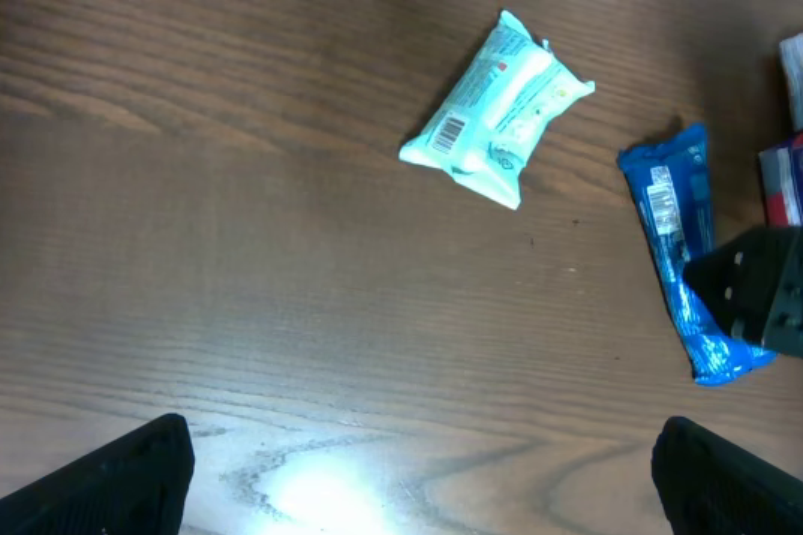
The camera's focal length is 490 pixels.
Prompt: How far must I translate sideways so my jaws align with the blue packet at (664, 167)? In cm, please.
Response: right by 17.9 centimetres

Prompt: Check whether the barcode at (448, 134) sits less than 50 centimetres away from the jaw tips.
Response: yes

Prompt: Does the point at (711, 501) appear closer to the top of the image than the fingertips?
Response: no

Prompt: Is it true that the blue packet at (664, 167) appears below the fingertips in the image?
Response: no

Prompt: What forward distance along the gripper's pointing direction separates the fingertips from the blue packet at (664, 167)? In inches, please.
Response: approximately 11.1 inches

